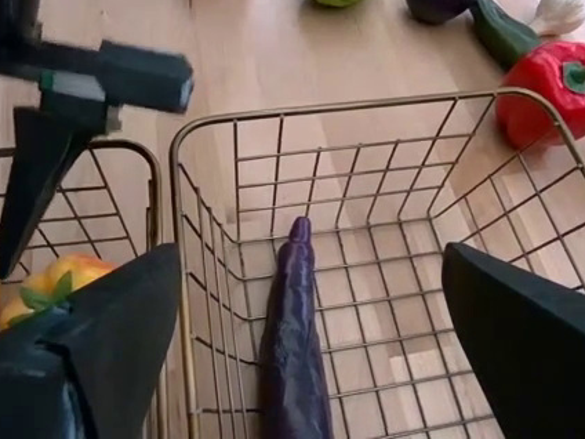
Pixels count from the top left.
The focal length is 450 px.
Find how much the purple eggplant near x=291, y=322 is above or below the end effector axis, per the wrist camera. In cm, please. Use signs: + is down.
+11.6
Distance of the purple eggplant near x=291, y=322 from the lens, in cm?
27.4
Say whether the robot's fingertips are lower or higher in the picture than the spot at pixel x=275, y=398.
higher
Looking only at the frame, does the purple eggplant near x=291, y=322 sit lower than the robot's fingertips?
yes
